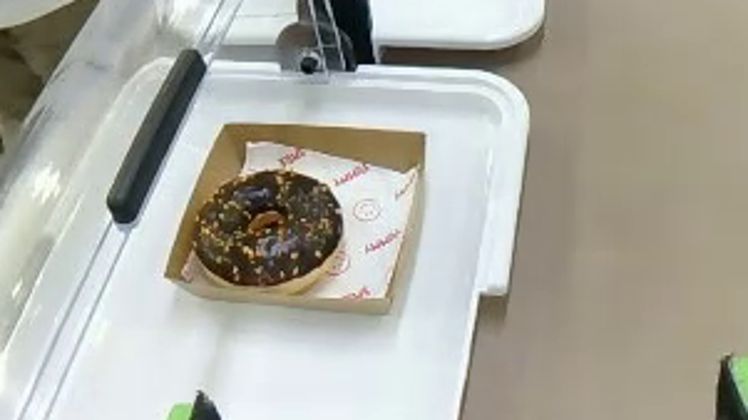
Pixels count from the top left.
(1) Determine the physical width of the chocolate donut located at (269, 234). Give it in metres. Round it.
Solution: 0.09 m.
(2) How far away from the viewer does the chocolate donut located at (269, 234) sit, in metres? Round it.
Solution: 0.54 m.
